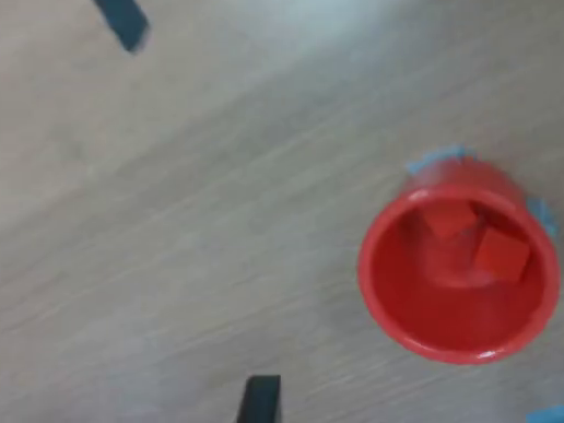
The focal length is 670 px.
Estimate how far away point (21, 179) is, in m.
0.447
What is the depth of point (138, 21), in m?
0.393
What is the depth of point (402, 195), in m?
0.322
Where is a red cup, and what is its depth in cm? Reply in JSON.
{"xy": [458, 267], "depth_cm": 39.7}
